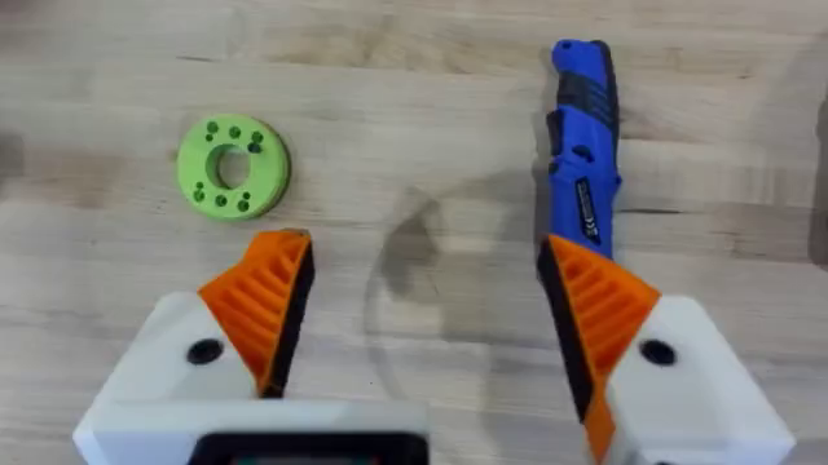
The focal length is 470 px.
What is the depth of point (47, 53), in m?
0.415
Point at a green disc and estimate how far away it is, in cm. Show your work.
Location: (225, 133)
Opposite edges: (177, 166), (289, 166)
Apparent span = 289 - 177 = 112 px
True span ≈ 9.1 cm
Depth = focal length · true span / apparent span = 470 · 9.1 / 112 = 38.2 cm
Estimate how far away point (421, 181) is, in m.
0.399
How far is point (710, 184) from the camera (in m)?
0.387
